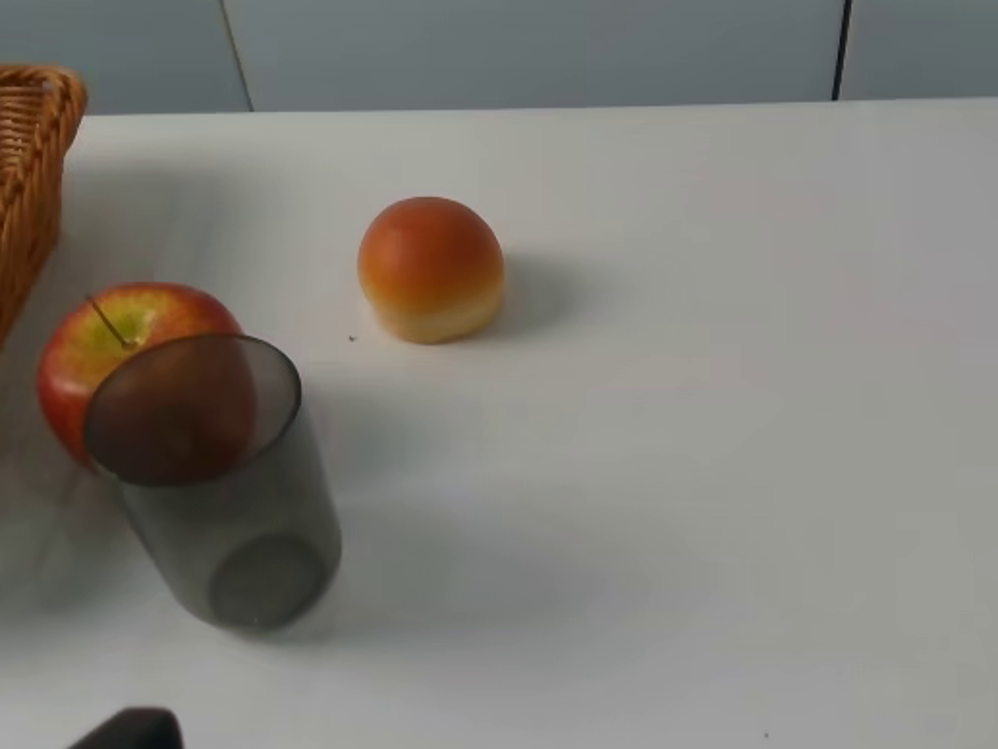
required jaw opening for the orange-red fruit at (429, 267) (mm) = 65
the orange-red fruit at (429, 267) or the cup at (230, 483) farther away = orange-red fruit
estimated depth of the apple at (122, 325) (mm) = 449
the apple at (122, 325) to the orange-red fruit at (429, 267) dist (mm) = 129
